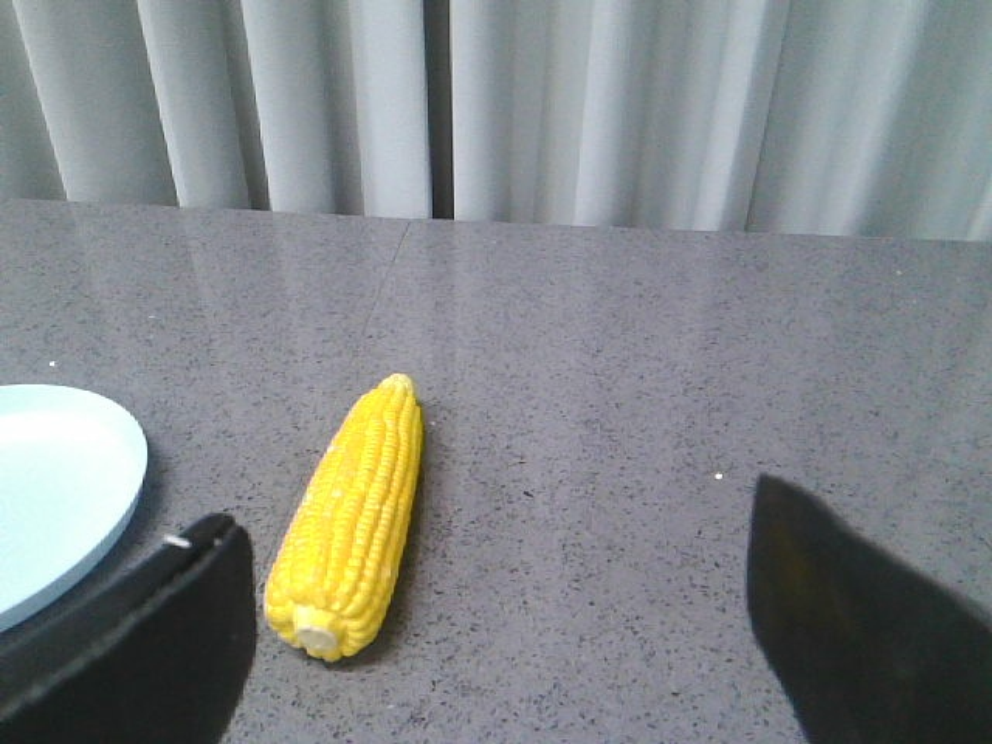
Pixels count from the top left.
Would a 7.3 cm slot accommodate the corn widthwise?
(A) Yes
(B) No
A
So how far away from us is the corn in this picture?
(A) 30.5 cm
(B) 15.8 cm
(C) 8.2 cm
A
